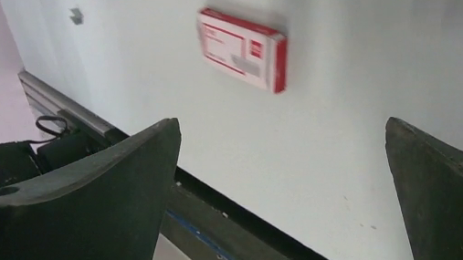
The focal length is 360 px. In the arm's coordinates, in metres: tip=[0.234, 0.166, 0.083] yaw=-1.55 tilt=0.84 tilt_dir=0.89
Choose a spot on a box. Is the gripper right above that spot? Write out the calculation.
Box: at (247, 49)
Going straight down, the gripper lands at: (358, 80)
Offset right in the image ≈ -0.075 m
Offset up in the image ≈ 0.007 m
Image right, in the arm's axes = (cos(yaw), sin(yaw)) = (cos(-1.55), sin(-1.55)) = (0.021, -1.000)
Image up, in the arm's axes = (-sin(yaw), cos(yaw)) = (1.000, 0.021)
Move = offset right × image right + offset up × image up = -0.075 × (0.021, -1.000) + 0.007 × (1.000, 0.021) = (0.005, 0.075) m
Goal = tip + move = (0.234, 0.166) + (0.005, 0.075) = (0.239, 0.241) m
Distance to move = √(0.005² + 0.075²) = 0.075 m
Lined up (within 0.02 m)? 0.075 ≥ 0.02, so no
